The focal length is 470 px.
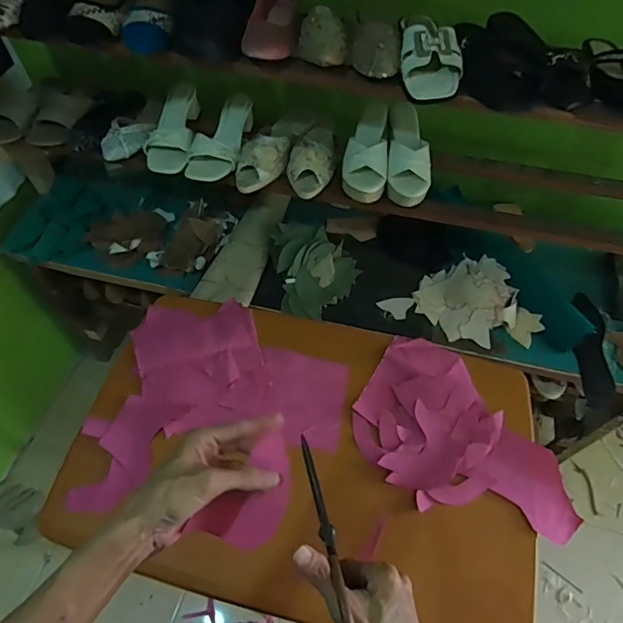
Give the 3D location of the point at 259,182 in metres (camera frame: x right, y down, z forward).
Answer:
(-0.099, -0.244, 0.893)

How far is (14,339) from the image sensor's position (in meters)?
1.281

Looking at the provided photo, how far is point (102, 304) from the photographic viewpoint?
4.711 ft

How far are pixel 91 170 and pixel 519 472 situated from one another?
120.0cm

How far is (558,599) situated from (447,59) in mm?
1328

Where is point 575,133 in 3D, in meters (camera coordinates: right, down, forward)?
(0.606, -0.410, 1.088)

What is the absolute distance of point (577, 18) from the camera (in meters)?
0.886

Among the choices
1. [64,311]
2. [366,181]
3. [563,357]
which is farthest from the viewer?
[64,311]

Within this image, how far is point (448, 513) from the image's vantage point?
2.362ft

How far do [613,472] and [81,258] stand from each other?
5.220 ft

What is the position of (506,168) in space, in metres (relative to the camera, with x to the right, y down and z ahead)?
(0.406, -0.296, 0.985)

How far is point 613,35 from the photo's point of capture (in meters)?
0.870

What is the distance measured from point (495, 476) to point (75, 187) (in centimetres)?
118.3

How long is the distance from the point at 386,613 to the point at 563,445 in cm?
116.3

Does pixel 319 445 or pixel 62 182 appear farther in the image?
pixel 62 182

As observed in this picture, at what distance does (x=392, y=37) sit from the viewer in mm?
708

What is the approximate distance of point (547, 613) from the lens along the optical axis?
123.4cm

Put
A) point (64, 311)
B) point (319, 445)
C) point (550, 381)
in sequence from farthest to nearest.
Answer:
point (64, 311) > point (550, 381) > point (319, 445)

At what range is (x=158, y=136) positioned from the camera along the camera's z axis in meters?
0.925

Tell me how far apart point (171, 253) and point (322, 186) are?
1.339 feet

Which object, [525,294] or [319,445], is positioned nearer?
[319,445]

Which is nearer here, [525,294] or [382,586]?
[382,586]

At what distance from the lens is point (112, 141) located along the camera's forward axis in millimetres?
923
